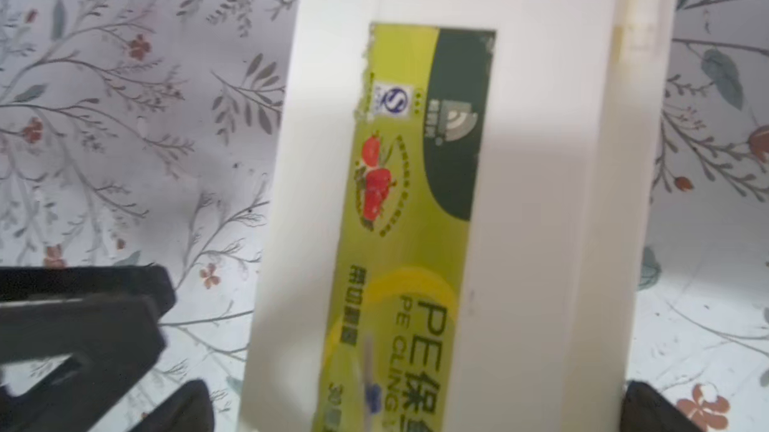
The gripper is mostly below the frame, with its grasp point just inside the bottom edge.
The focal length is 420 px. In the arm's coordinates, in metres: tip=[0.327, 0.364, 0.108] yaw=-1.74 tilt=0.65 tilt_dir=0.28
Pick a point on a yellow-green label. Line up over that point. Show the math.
Yellow-green label: at (419, 119)
Spot straight below the gripper: (422, 404)
Offset right in the image ≈ -0.001 m
Offset up in the image ≈ 0.063 m
Image right, in the arm's axes = (cos(yaw), sin(yaw)) = (cos(-1.74), sin(-1.74)) = (-0.168, -0.986)
Image up, in the arm's axes = (-sin(yaw), cos(yaw)) = (0.986, -0.168)
Move = offset right × image right + offset up × image up = -0.001 × (-0.168, -0.986) + 0.063 × (0.986, -0.168) = (0.062, -0.010) m
Goal = tip + move = (0.327, 0.364) + (0.062, -0.010) = (0.389, 0.354) m
Length of the move = √(0.062² + (-0.010)²) = 0.063 m
Lined up to begin with (within 0.02 m)? 0.063 ≥ 0.02, so no
